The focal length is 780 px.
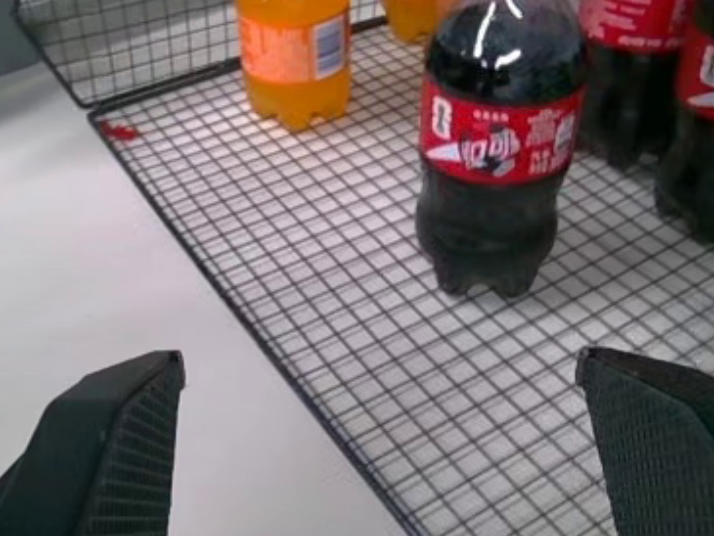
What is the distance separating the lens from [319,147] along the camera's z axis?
0.441 meters

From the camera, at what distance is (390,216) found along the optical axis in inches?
15.44

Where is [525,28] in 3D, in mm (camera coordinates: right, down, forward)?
(59, -84, 281)

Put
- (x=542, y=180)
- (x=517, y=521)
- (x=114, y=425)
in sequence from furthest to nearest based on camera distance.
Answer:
(x=542, y=180) > (x=517, y=521) > (x=114, y=425)

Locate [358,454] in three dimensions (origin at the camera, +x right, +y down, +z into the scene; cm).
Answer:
(0.1, 6.9, 28.3)

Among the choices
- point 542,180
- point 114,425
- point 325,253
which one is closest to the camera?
point 114,425

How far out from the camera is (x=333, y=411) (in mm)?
298

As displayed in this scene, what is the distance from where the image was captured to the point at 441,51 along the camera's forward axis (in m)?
0.293

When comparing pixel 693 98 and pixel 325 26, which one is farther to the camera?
pixel 325 26

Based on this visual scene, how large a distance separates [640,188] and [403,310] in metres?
0.151

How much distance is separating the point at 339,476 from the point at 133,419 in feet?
0.678

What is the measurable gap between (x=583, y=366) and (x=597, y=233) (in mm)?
290

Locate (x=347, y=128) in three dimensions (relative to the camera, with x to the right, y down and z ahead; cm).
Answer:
(-0.6, -8.0, 45.4)

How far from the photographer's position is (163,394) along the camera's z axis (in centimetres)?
9.2

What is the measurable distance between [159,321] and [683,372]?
0.277 metres

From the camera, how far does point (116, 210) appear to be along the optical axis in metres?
0.398

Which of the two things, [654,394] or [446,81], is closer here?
[654,394]

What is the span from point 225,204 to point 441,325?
0.447ft

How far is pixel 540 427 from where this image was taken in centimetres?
29.3

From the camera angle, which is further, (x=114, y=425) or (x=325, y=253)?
(x=325, y=253)

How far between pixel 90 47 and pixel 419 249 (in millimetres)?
302

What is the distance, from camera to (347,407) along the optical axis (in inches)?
11.80

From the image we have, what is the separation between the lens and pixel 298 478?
27.4 cm
